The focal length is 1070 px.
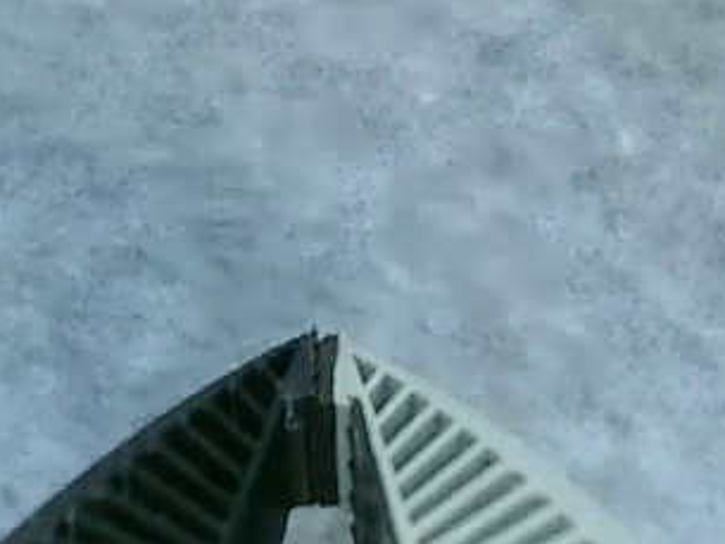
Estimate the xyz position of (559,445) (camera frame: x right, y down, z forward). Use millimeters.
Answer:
(23, 20, 128)

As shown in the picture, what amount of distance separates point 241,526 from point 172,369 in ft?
0.122

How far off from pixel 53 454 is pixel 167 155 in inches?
1.57

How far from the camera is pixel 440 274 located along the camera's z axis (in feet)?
0.420

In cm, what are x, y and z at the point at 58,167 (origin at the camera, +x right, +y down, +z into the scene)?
(-3.7, -1.3, 13.2)

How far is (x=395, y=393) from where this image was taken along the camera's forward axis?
0.381ft

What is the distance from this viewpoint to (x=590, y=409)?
0.418 feet

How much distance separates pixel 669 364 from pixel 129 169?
69 millimetres

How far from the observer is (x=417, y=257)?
0.128 m

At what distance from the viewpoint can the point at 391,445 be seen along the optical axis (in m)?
0.107

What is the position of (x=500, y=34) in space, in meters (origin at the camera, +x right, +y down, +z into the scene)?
(0.016, -0.028, 0.124)

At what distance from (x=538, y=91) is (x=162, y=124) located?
45 millimetres

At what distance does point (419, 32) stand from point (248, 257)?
34mm

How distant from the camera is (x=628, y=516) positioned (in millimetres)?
128

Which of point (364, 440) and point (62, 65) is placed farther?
point (62, 65)

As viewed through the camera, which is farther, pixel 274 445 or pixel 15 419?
pixel 15 419

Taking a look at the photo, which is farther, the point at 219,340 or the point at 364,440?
the point at 219,340

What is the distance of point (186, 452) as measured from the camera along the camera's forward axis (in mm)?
107

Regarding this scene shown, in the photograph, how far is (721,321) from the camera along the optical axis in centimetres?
12.5

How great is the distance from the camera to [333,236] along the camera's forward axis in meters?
0.129

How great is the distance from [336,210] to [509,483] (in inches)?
1.67
